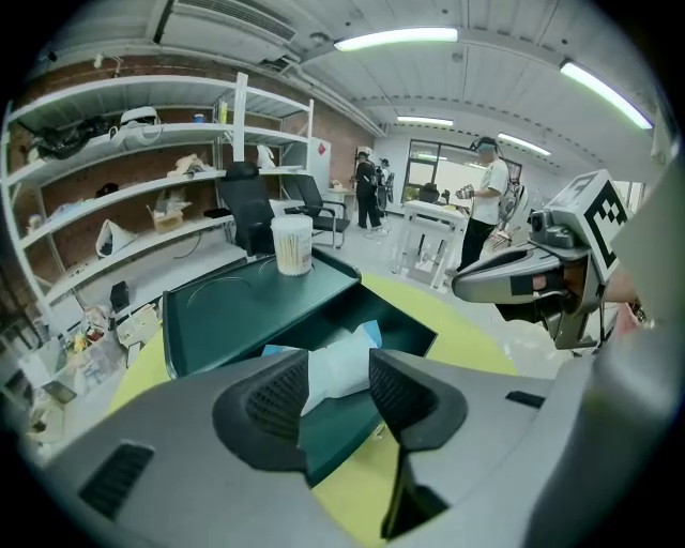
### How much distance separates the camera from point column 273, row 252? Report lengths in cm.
122.2 centimetres

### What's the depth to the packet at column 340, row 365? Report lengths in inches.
6.6 inches

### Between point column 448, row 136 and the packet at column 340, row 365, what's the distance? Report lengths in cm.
715.2 centimetres

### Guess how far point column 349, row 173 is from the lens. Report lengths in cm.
432.5 centimetres

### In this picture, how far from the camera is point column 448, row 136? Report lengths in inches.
158.0 inches

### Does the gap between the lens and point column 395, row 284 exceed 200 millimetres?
Yes

